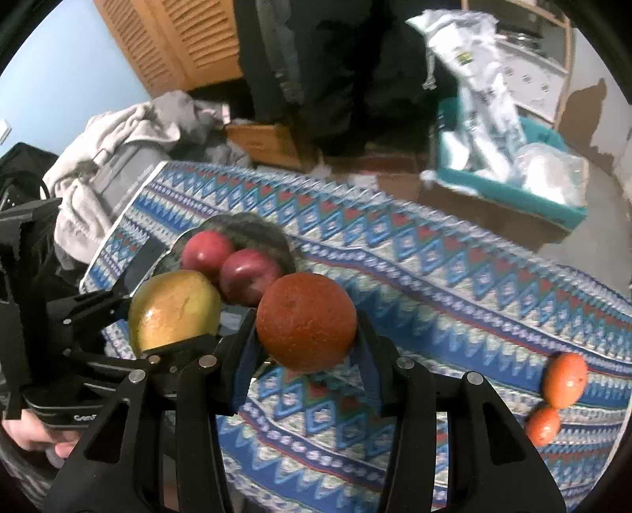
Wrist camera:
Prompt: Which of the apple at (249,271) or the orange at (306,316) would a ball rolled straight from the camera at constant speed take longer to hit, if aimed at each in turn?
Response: the apple

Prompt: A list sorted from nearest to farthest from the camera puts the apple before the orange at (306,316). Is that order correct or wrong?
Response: wrong

